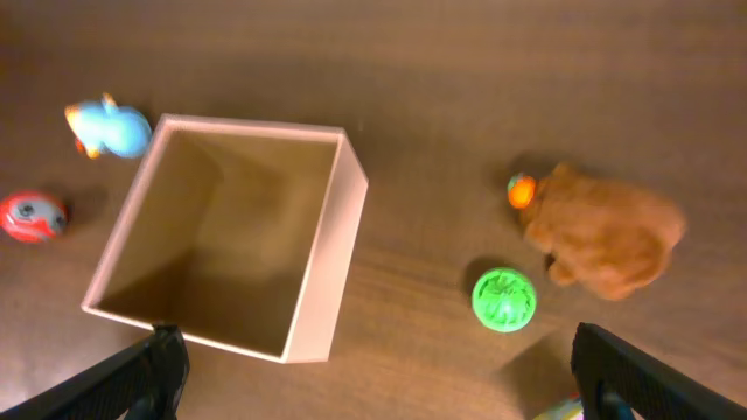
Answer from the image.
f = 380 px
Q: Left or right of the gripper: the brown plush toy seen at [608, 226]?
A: right
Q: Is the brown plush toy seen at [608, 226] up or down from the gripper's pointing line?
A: down
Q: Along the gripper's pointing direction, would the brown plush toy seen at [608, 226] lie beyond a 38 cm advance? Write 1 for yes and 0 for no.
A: 0
